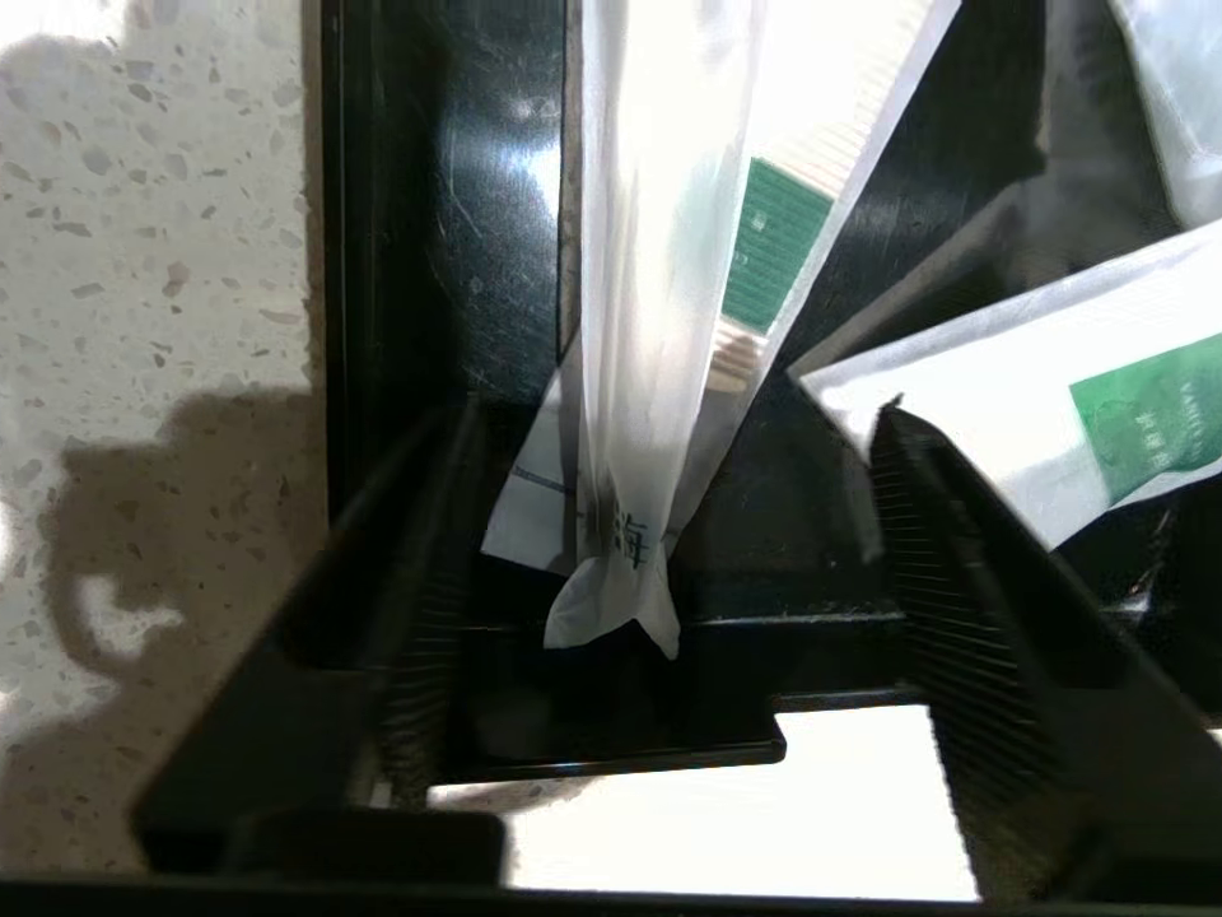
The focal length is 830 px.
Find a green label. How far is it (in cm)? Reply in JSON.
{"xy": [1161, 405], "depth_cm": 14.8}
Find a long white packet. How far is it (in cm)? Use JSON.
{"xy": [668, 52], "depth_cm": 13.6}
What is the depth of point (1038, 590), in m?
0.09
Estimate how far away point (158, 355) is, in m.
0.16
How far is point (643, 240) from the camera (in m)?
0.14
